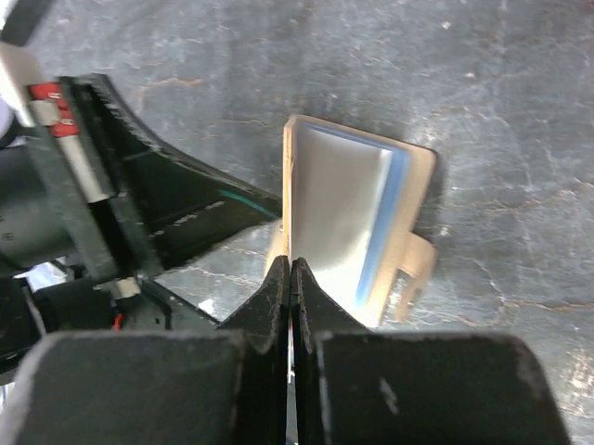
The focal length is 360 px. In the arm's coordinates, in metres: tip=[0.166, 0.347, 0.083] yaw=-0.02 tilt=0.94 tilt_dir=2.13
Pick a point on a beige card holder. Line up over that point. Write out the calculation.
Beige card holder: pixel (406, 255)
Where the gripper would land: (363, 241)
Gap right in the image ≈ 0.024 m
Gap up in the image ≈ -0.007 m
Image right, in the arm's axes = (cos(yaw), sin(yaw)) = (cos(-0.02), sin(-0.02)) = (1.000, -0.020)
Image up, in the arm's axes = (-sin(yaw), cos(yaw)) = (0.020, 1.000)
Move = gap right × image right + gap up × image up = 0.024 × (1.000, -0.020) + (-0.007) × (0.020, 1.000) = (0.024, -0.007) m
New position = tip + move = (0.166, 0.347) + (0.024, -0.007) = (0.190, 0.340) m
Distance to move = √(0.024² + (-0.007)²) = 0.025 m
Lined up already (within 0.02 m)? 0.025 ≥ 0.02, so no
